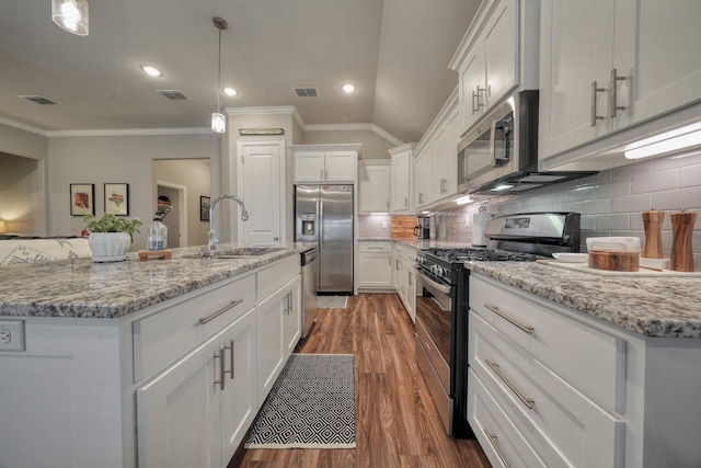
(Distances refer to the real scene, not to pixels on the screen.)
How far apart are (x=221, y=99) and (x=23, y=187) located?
14.7 feet

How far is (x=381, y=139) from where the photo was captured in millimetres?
5031

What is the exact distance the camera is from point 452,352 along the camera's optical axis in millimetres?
1376

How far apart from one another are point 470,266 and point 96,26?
3818 millimetres

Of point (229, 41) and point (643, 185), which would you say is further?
point (229, 41)

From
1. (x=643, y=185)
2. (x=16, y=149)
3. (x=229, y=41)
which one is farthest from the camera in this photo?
(x=16, y=149)

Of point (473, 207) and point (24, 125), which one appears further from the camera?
point (24, 125)

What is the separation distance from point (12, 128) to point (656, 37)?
305 inches

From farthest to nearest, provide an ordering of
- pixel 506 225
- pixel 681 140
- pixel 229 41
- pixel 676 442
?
pixel 229 41, pixel 506 225, pixel 681 140, pixel 676 442

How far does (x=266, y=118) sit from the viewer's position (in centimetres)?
427

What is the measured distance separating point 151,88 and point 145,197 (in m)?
2.22

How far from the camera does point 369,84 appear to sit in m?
3.66

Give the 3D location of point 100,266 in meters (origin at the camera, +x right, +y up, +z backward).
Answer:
(-1.02, -0.13, -1.14)

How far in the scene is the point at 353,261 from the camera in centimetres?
438

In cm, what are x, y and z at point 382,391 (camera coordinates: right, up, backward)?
(21, -100, -177)

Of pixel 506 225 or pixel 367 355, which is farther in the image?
pixel 367 355

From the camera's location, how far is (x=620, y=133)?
859 mm

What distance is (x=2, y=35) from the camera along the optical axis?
8.84ft

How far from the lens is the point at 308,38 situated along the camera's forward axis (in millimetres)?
2811

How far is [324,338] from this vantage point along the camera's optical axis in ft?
8.64

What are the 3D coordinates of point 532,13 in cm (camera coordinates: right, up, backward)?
(82, 99, -125)

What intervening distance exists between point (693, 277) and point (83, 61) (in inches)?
200

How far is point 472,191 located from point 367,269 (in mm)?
2664
